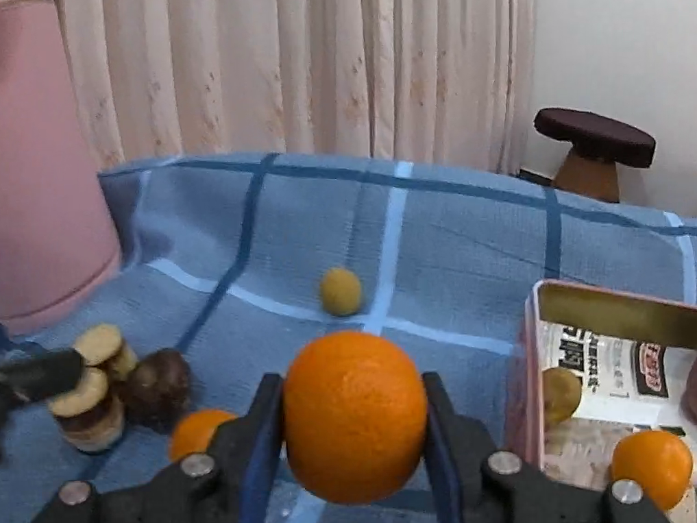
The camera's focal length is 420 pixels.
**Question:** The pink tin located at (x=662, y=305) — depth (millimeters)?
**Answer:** About 183 millimeters.

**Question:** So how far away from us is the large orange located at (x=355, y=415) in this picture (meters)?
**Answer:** About 0.092 meters.

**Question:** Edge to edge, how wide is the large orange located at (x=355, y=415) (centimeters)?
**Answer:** About 3.5 centimeters.

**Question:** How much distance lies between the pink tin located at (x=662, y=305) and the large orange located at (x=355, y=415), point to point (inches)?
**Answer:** About 7.7 inches.

